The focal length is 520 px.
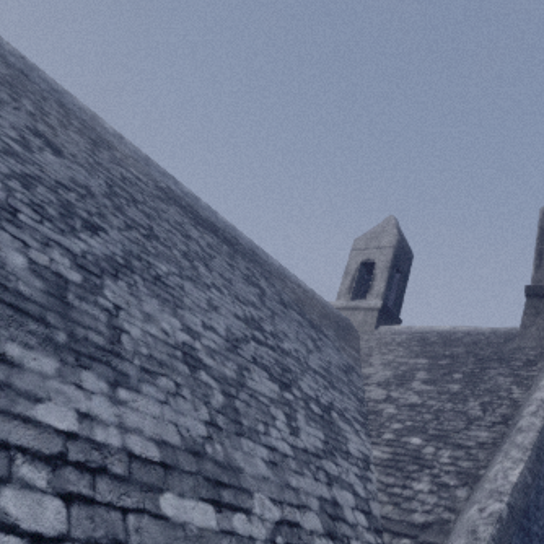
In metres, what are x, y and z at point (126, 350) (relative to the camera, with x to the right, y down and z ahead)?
(-1.23, 0.70, 4.81)

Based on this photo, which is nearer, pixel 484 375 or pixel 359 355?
pixel 484 375

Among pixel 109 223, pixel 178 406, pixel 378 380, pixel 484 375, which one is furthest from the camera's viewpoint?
pixel 378 380

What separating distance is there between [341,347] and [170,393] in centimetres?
701

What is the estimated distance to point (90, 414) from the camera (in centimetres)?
388

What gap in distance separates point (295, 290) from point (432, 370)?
365 centimetres

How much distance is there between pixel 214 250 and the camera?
9.43 metres

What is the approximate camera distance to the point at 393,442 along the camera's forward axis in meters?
8.07

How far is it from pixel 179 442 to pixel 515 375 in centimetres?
724

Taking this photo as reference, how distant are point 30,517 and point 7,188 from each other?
11.0 feet

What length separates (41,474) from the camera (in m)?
3.22

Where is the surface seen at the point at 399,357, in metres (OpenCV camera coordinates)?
(2.97, 1.96, 11.60)

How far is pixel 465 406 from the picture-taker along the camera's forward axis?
861 centimetres

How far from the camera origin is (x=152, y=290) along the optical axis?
20.1 feet

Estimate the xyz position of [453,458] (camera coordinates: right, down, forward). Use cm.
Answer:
(263, 269, 721)

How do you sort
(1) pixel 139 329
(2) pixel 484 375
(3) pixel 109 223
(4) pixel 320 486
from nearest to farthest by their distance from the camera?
(1) pixel 139 329, (4) pixel 320 486, (3) pixel 109 223, (2) pixel 484 375

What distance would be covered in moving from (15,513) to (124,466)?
0.89 m

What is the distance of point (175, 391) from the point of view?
16.2 feet

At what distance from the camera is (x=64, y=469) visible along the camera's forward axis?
3.36 meters

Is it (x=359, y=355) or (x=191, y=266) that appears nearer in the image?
(x=191, y=266)

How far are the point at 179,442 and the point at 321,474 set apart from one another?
7.43 ft

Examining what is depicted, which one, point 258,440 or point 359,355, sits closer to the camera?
point 258,440

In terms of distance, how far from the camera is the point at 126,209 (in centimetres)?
750
